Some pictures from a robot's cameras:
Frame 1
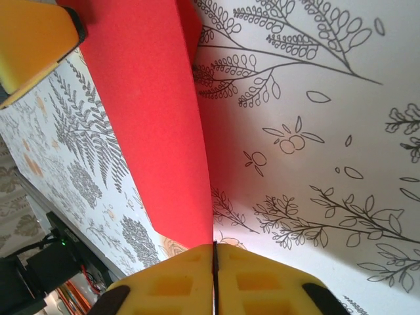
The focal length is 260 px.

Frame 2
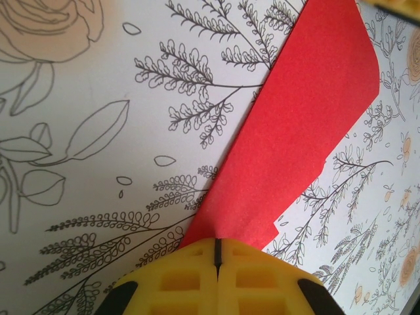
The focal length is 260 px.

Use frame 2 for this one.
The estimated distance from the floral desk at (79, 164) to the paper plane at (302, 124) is 89 millimetres.
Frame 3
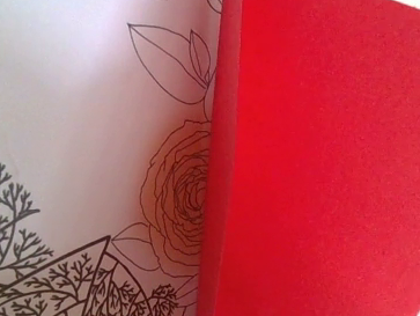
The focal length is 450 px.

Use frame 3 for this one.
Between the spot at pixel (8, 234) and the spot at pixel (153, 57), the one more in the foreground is the spot at pixel (8, 234).
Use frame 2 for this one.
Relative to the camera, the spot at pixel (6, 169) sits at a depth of 56 millimetres.
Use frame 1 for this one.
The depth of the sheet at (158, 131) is 115 millimetres.
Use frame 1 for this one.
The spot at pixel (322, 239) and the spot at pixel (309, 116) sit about 44 millimetres from each other.
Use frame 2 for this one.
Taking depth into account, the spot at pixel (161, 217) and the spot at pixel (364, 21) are 138 millimetres apart.
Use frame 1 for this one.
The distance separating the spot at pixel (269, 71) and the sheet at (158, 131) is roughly 58 millimetres.
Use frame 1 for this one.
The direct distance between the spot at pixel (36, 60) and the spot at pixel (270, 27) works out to 89 millimetres.
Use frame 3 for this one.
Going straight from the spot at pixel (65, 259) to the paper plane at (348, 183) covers 62 millimetres.
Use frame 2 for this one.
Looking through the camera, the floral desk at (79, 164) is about 64 millimetres away.
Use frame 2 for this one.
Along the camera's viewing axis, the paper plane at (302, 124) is 112 millimetres out.
